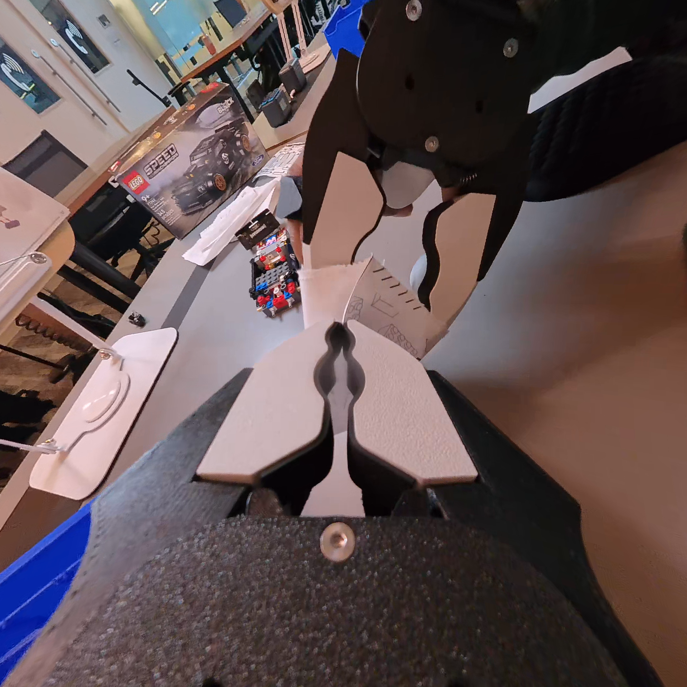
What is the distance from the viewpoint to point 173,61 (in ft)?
15.498

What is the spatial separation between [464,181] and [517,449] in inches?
4.78

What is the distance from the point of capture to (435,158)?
0.126 metres

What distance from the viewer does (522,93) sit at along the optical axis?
11.7cm

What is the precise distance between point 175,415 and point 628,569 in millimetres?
376

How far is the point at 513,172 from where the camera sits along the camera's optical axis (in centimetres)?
13.2

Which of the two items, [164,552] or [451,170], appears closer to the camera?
[164,552]

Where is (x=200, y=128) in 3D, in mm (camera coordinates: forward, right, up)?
(524, -259, 391)

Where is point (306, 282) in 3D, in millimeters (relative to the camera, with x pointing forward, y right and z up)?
(142, -18, 30)

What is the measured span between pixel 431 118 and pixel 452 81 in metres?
0.014

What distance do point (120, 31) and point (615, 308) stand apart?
698.4 cm

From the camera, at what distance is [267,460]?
6.6 centimetres

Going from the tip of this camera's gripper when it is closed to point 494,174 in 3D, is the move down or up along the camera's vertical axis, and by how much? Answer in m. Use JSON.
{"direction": "up", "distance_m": 0.068}

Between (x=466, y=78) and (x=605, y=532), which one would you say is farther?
(x=605, y=532)

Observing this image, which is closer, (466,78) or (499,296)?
(466,78)

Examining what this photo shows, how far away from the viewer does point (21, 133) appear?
3.384 metres

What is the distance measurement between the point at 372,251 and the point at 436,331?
7.89 inches

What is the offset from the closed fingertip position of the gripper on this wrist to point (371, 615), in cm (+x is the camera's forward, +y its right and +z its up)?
(-10.2, 0.5, -4.8)

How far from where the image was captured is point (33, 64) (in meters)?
3.458

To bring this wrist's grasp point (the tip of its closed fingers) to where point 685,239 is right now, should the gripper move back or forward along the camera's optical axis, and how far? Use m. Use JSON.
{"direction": "forward", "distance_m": 0.054}

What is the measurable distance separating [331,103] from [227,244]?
17.37 inches

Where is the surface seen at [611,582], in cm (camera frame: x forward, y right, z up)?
(13.5, 12.5, -11.2)

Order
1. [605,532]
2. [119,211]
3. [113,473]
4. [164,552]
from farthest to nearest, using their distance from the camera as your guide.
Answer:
[119,211], [113,473], [605,532], [164,552]

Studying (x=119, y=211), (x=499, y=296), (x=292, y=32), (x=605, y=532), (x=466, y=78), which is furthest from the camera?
(x=292, y=32)

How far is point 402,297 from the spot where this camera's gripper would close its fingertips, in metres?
0.033

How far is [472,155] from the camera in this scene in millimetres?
124

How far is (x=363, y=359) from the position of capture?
9.9cm
